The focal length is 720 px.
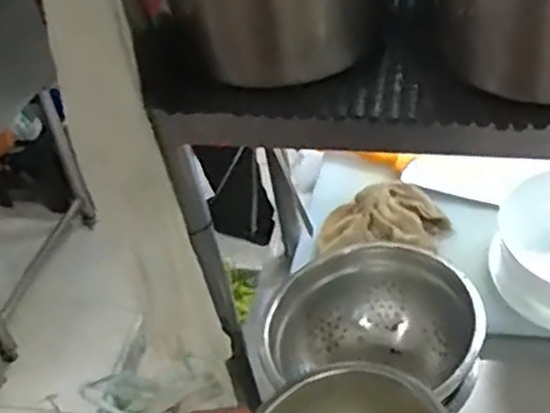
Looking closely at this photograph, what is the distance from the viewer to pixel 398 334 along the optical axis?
78.7cm

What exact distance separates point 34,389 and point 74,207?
50.3cm

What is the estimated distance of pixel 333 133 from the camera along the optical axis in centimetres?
45.9

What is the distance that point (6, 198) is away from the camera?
87.78 inches

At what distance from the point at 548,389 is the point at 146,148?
525 mm

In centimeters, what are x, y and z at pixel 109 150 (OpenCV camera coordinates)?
(-10.8, -3.8, 49.5)

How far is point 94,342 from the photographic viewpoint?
73.58 inches

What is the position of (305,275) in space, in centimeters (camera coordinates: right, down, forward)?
(3.4, 7.1, 77.5)

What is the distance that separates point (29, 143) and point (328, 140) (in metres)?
1.728

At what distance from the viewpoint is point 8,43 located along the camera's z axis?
4.587 ft

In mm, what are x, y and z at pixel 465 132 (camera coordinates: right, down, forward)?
(118, -46, 434)

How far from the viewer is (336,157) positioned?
97.3cm

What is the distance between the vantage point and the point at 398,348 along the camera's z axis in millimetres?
765

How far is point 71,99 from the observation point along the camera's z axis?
46.5 cm

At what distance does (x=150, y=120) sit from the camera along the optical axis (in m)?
0.481

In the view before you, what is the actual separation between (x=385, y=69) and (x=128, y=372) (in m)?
0.882

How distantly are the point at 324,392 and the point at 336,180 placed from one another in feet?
1.509

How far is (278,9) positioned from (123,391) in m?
0.900
